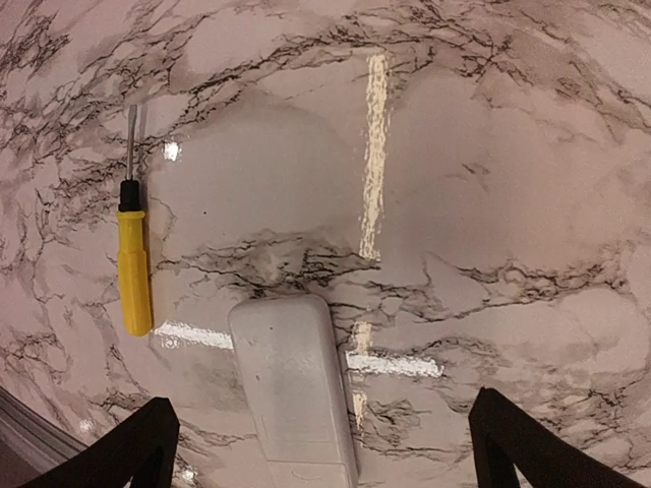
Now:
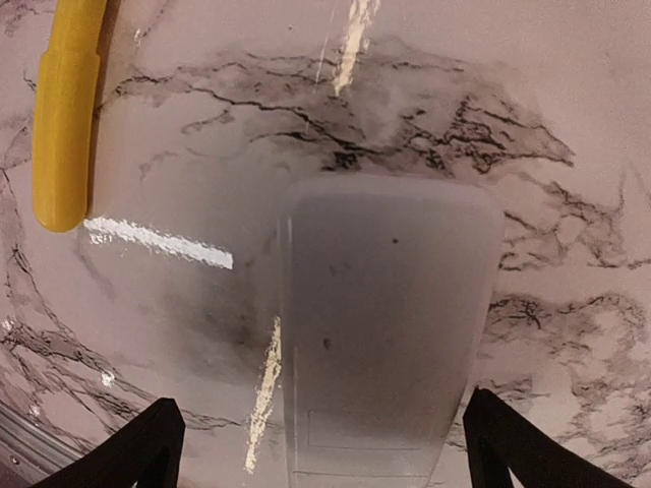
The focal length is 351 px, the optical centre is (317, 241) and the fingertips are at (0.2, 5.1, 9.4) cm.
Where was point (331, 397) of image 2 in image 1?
[268, 407]
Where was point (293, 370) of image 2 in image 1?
[248, 395]
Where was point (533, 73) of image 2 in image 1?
[339, 226]
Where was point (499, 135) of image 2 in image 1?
[328, 265]
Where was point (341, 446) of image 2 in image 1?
[285, 441]
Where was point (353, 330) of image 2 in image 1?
[265, 370]
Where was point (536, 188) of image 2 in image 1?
[359, 287]
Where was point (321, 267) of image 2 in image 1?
[245, 343]
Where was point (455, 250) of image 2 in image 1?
[299, 329]
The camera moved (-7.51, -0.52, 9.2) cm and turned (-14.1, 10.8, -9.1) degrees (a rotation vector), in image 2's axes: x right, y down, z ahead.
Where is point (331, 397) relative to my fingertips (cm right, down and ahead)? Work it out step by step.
Match in image 1: (268, 407)
Lens distortion: too large to triangulate
Estimated depth ≈ 9.1 cm
Right of the camera ≈ 0.4 cm
Down from the camera ≈ 4.3 cm
From the fingertips = (right, down, depth) - fingertips = (0.4, 4.3, 9.1) - (0.2, 5.1, 9.4) = (0.2, -0.8, -0.3) cm
Would closing now pinch that exact spot? yes
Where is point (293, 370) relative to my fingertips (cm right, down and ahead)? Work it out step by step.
Match in image 1: (248, 395)
Lens distortion: too large to triangulate
Estimated depth ≈ 8.9 cm
Right of the camera = (x - centre x) · depth / focal length = (293 - 317) · 8.9 / 351 = -0.6 cm
Down from the camera = (y - centre y) · depth / focal length = (370 - 241) · 8.9 / 351 = 3.3 cm
From the fingertips = (right, down, depth) - fingertips = (-0.6, 3.3, 8.9) - (0.2, 5.1, 9.4) = (-0.8, -1.8, -0.5) cm
Would closing now pinch that exact spot? maybe
